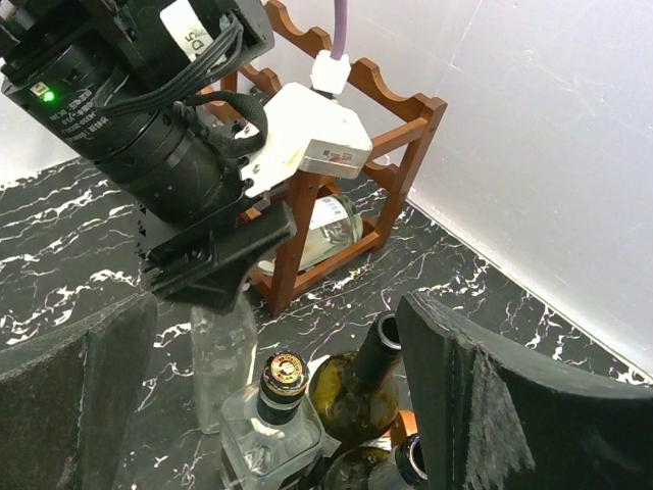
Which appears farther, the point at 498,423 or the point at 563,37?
the point at 563,37

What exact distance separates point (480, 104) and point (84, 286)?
63.1cm

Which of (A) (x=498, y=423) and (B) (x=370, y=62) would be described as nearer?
(A) (x=498, y=423)

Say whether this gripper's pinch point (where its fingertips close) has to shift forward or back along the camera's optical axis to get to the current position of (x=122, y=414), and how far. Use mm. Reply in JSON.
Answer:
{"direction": "back", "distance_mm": 33}

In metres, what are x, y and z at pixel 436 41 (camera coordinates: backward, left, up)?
(-0.687, -0.167, 0.312)

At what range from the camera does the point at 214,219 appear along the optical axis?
0.833 ft

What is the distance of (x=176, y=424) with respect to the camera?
0.490 metres

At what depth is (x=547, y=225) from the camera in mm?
695

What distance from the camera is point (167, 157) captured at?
226 millimetres

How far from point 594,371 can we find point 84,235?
2.536 feet

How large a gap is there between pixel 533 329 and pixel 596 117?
0.309 metres

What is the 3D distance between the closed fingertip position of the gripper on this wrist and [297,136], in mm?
130

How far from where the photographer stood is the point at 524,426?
2.89 inches

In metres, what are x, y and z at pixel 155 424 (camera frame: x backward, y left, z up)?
(-0.486, 0.194, -0.203)

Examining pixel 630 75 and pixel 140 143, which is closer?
pixel 140 143

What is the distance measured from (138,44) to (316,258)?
47.8 centimetres

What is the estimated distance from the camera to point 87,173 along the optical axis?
2.343ft

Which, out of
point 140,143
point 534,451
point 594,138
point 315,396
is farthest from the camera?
point 594,138

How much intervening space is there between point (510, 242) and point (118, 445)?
730mm

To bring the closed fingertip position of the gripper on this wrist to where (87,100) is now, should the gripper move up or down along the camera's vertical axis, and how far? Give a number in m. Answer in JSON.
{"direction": "up", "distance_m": 0.083}

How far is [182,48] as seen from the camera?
0.187 m

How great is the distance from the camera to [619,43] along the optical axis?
543mm

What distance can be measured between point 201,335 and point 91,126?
20.4 centimetres

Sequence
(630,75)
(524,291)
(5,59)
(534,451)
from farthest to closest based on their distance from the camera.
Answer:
(524,291), (630,75), (5,59), (534,451)

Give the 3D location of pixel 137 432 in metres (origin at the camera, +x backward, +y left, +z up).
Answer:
(-0.476, 0.211, -0.208)

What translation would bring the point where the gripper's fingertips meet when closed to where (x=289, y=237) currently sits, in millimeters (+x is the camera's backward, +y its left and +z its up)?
(-117, 6, 24)

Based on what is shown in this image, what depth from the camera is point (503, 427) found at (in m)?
0.080
